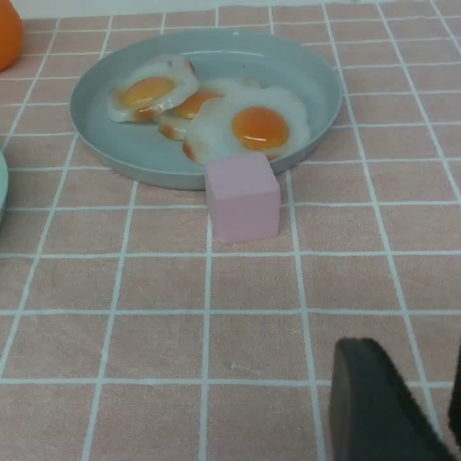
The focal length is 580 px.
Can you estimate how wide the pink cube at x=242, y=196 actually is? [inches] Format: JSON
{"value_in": 1.5}
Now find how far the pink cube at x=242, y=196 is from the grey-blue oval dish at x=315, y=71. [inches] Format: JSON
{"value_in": 6.8}
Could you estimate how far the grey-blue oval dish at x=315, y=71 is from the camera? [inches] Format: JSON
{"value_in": 16.7}
